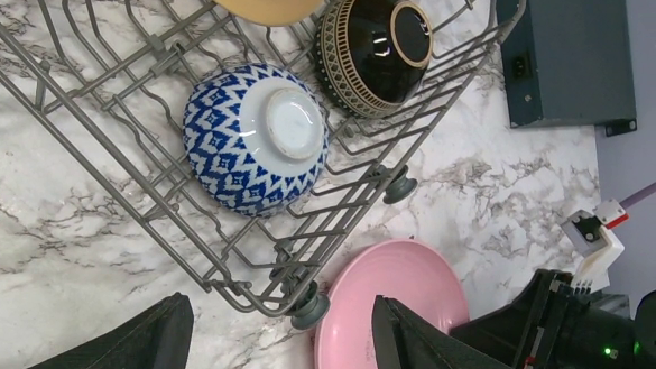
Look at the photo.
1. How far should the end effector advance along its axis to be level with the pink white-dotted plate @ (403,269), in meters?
~0.194 meters
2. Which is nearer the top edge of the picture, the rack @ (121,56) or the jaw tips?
The rack @ (121,56)
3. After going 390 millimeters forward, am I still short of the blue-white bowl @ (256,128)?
No
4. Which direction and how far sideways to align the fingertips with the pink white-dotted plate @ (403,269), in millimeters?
111 millimeters to the right
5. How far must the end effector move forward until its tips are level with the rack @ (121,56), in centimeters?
~21.8 centimeters
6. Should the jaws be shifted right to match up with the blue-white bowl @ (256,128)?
No
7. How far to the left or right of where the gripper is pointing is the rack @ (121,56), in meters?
0.118 meters to the left
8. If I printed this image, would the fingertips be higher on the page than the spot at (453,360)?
Yes
